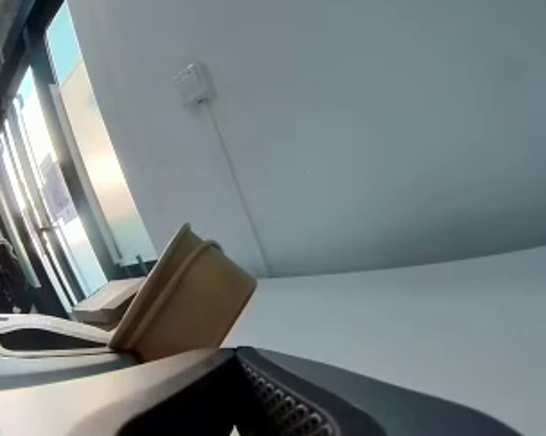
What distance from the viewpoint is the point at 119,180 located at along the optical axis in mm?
1347

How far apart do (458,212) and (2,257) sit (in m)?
3.759

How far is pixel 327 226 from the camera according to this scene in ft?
1.918

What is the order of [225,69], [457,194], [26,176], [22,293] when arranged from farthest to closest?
[22,293], [26,176], [225,69], [457,194]

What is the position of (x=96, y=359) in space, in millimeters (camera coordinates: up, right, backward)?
(-77, -93, -116)

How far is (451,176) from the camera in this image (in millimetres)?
456

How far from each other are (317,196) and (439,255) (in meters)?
0.274

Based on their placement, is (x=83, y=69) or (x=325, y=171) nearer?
(x=325, y=171)

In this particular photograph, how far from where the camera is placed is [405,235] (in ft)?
1.703

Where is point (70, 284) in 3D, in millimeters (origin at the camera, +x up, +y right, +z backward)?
(-588, -1758, -1949)

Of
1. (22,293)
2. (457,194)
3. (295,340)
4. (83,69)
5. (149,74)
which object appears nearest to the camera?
(295,340)

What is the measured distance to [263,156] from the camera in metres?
0.599

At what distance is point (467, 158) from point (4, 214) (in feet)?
13.961

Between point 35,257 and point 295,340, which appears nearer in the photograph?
point 295,340

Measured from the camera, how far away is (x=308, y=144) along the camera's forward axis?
550 millimetres

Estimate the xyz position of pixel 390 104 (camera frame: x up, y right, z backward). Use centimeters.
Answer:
(20.6, 21.8, -46.6)

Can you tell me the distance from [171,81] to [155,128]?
5.53 inches

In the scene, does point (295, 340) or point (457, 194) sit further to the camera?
point (457, 194)

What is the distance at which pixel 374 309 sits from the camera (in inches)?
15.10

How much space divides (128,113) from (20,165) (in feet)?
6.693

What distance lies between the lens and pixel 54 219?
5.961 ft

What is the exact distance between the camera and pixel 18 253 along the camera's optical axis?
2.461 m

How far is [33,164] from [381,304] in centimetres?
262.0
